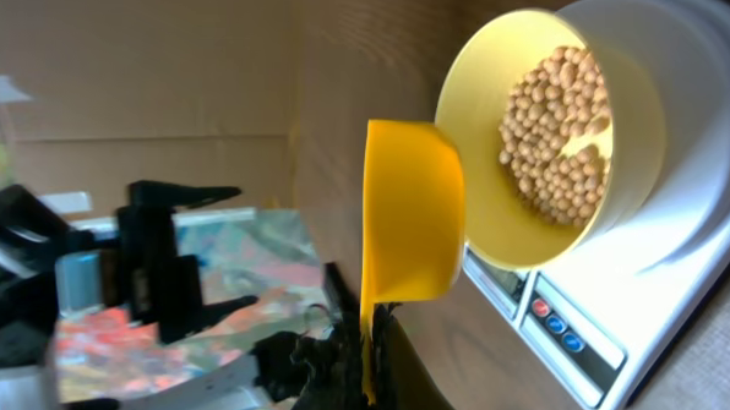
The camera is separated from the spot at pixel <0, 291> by 321 mm.
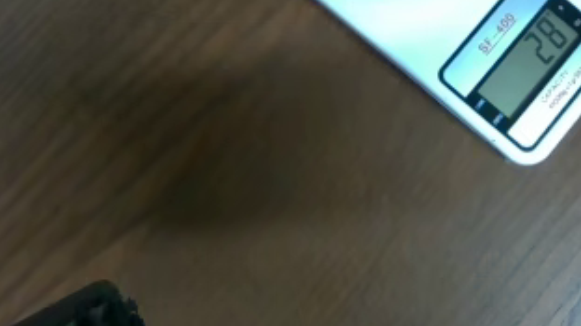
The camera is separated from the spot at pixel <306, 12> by 304 mm.
